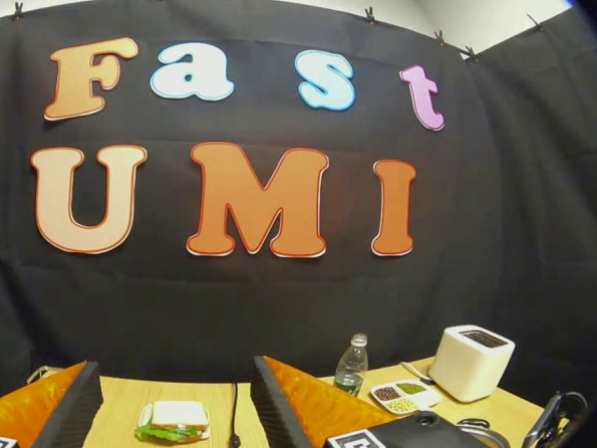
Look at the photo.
[request] Depth estimate for the sandwich near column 175, row 421, please. Answer in centimetres. Roughly is fine. Digits only.
[reply] 46
[request] dist the spot at column 341, row 238 to the sandwich near column 175, row 421? Answer in centimetres. Roughly is fine. Digits only.
[reply] 60
[request] Can you see whether the spot at column 396, row 50 or the spot at column 172, row 326 is farther from the camera?
[reply] spot at column 396, row 50
[request] What depth would a depth sensor at the camera report for the spot at column 341, row 238? Answer in centimetres. Roughly is fine. Digits only.
[reply] 82
